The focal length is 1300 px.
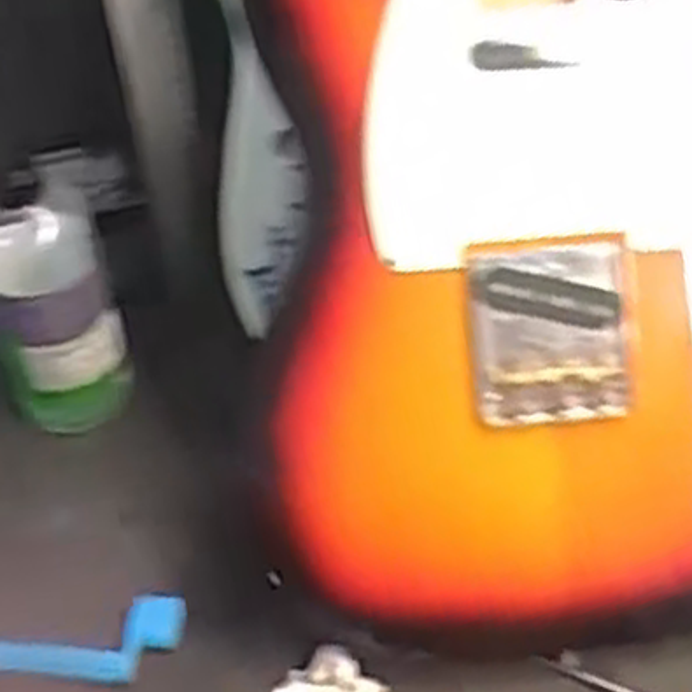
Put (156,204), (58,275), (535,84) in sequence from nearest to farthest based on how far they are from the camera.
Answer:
(535,84)
(58,275)
(156,204)

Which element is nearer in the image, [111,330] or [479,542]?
[479,542]

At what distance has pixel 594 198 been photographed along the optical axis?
652 millimetres

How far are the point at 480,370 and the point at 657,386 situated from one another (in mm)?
88

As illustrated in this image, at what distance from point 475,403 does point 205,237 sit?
24.2 centimetres

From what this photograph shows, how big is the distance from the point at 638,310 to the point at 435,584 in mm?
171

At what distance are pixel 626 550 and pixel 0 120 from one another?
1.345 feet

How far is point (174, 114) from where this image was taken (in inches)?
29.08

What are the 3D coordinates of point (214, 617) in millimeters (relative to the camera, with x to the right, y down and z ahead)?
(-79, 165, 798)

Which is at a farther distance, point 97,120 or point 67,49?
point 97,120

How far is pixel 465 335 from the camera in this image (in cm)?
63.4

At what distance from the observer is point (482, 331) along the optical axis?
63.3 centimetres

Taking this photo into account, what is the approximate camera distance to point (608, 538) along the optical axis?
2.148ft

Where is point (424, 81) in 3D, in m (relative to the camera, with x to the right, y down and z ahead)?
(0.037, -0.125, 0.607)

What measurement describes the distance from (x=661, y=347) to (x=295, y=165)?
0.716 feet

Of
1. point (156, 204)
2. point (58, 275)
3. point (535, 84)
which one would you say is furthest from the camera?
point (156, 204)

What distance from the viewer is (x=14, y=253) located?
686 millimetres

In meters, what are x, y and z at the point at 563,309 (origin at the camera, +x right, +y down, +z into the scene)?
(0.106, -0.018, 0.628)

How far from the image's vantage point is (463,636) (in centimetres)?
67.3

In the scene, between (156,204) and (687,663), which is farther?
(156,204)

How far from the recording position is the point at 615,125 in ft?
2.069

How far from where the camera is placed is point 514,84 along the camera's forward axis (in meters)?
0.617

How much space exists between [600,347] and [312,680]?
0.734 feet
